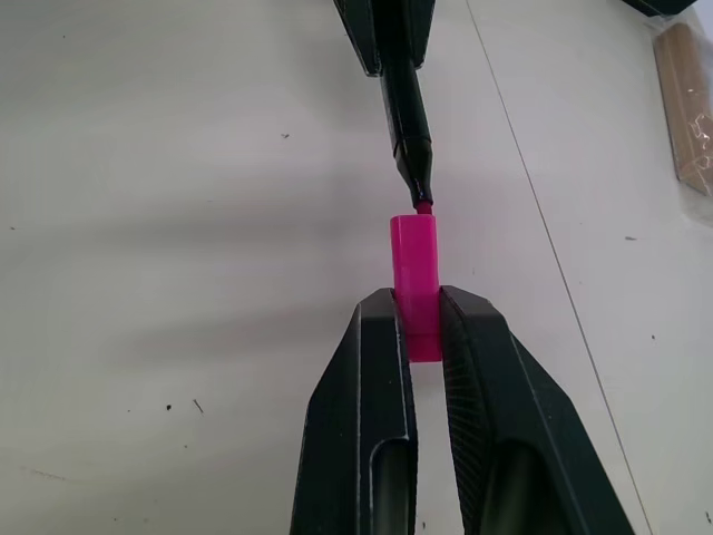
Of the marker at column 402, row 113 and pixel column 319, row 443, nearest the camera position is pixel column 319, row 443.
Pixel column 388, row 366 is at a depth of 2.7 inches.
Along the optical axis, pixel column 375, row 33 is offset behind the cap at column 414, row 268 by 1.6 inches.
